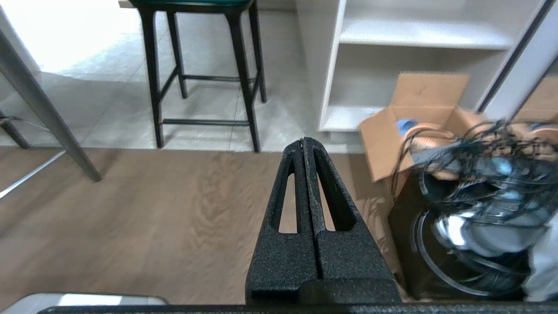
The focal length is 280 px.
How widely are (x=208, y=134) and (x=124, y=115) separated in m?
0.416

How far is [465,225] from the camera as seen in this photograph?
1.940ft

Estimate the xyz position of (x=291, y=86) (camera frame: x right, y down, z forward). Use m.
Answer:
(0.058, -0.393, 1.502)

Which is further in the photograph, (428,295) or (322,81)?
(322,81)

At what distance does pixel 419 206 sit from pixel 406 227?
10.0cm

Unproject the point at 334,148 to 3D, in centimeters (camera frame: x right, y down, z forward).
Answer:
(22.1, -4.8, 116.4)

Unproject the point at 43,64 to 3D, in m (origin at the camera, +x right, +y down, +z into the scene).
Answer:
(-1.330, -0.535, 1.566)

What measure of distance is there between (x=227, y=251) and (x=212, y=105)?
765 mm

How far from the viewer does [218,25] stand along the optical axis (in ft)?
6.914

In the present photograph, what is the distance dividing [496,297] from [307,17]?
1.415m

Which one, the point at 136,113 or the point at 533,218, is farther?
the point at 136,113

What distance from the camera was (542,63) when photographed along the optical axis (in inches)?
31.27

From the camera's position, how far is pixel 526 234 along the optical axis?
0.547 meters

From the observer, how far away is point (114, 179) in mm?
1002

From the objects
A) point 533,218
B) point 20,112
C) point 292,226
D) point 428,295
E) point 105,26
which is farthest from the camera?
point 105,26

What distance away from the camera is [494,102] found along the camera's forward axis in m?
0.965

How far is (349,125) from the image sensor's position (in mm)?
1081

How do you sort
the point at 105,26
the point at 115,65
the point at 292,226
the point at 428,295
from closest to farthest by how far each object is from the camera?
the point at 428,295, the point at 292,226, the point at 115,65, the point at 105,26

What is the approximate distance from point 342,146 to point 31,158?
1.209 m

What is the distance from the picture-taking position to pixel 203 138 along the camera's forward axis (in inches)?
46.38

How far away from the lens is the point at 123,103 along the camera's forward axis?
1331mm

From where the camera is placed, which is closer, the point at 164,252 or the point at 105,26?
the point at 164,252

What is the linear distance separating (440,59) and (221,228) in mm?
1143
